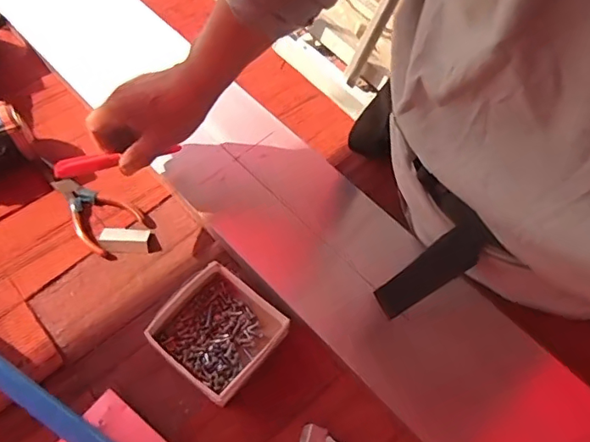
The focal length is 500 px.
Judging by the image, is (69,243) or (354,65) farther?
(354,65)

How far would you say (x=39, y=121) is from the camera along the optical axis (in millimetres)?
583

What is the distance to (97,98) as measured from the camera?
3.479 ft

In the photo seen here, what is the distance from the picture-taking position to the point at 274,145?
22.38 inches

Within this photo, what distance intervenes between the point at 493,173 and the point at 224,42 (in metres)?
0.247

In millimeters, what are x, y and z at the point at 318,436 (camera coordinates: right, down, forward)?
(21, 192, 441)

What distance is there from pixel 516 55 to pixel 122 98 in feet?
1.090

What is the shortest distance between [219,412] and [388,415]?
0.518ft

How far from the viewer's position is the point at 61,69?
1033 mm

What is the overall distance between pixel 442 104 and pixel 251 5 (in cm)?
18.7

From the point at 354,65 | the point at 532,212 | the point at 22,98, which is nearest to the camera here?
the point at 532,212

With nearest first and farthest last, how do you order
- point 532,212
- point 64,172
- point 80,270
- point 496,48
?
point 496,48 < point 532,212 < point 64,172 < point 80,270

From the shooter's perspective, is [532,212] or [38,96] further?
[38,96]

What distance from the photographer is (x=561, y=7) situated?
211 mm

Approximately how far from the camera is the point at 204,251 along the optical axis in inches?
20.72

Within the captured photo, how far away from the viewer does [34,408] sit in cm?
41.3

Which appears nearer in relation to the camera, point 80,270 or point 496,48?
point 496,48

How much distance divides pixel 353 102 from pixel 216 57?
1.161 metres

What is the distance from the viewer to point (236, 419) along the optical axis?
0.449m

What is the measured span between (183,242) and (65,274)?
0.122 m

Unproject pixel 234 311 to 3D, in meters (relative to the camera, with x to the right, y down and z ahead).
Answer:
(-0.061, 0.090, 0.494)

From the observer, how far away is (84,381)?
0.454m

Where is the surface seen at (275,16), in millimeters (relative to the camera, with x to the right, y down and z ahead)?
(-17, -173, 418)
